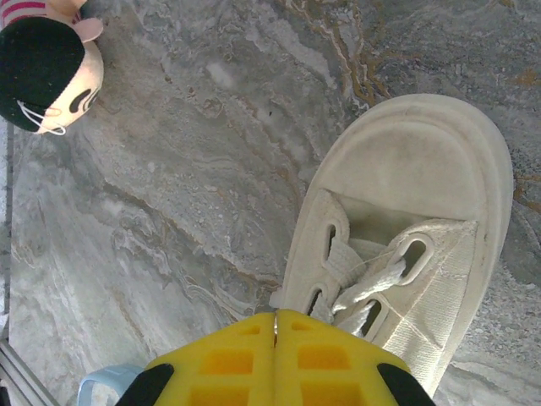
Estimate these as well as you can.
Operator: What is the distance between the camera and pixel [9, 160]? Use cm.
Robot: 53.2 cm
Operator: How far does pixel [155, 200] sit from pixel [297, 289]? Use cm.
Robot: 20.0 cm
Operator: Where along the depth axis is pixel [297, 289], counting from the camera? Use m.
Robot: 0.167 m
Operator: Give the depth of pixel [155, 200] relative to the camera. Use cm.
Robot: 31.6 cm
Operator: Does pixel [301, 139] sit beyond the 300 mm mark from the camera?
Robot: nope
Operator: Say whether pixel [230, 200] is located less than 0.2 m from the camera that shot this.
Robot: nope
